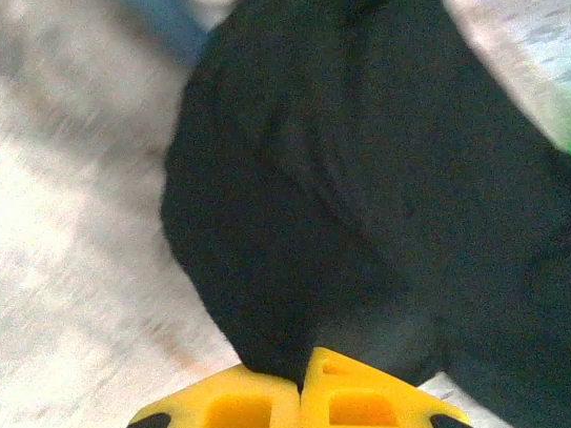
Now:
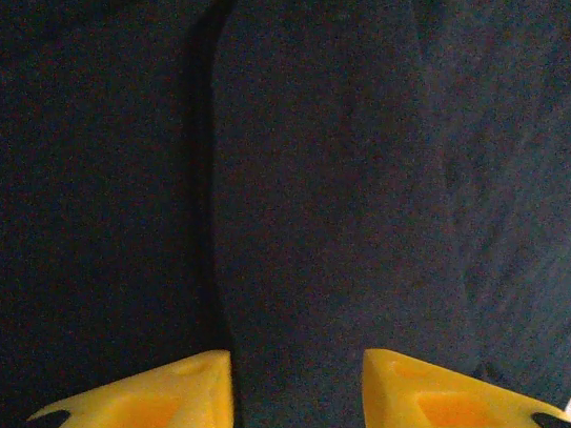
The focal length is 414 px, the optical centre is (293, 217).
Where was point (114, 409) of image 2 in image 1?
on the gripper
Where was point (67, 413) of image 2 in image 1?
on the gripper
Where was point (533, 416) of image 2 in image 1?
on the gripper
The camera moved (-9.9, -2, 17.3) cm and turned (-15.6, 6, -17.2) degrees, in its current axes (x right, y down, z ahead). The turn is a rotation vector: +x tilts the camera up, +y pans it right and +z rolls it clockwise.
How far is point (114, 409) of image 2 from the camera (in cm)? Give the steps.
Match in image 1: it moves with the camera, so can't triangulate
Depth by eye ≈ 6.8 cm
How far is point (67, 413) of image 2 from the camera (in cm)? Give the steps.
Match in image 1: it moves with the camera, so can't triangulate
Depth by eye ≈ 6.3 cm
